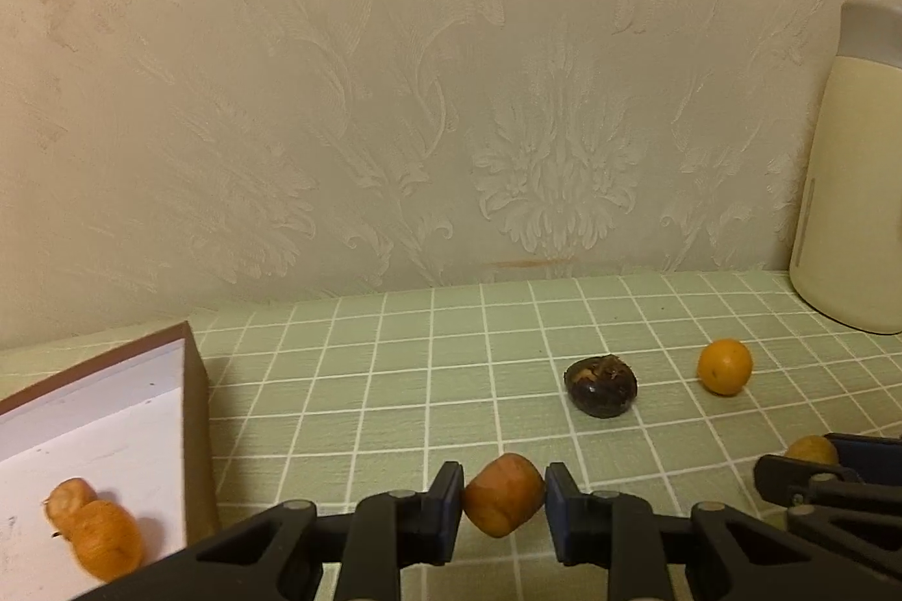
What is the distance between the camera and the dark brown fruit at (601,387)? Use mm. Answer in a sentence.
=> In camera coordinates, the dark brown fruit at (601,387) has a depth of 248mm.
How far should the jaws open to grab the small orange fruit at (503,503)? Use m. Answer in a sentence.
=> The small orange fruit at (503,503) is roughly 0.026m across.
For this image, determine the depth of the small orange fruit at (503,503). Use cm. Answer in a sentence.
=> From where the picture was taken, the small orange fruit at (503,503) is about 14.0cm away.
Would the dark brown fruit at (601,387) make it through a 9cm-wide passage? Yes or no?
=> Yes.
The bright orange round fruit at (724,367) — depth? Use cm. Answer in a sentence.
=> The estimated depth of the bright orange round fruit at (724,367) from the camera is 25.4cm.
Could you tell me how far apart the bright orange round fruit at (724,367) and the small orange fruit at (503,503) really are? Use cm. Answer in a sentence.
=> In the real scene, the bright orange round fruit at (724,367) and the small orange fruit at (503,503) are separated by 17.2cm, point to point.
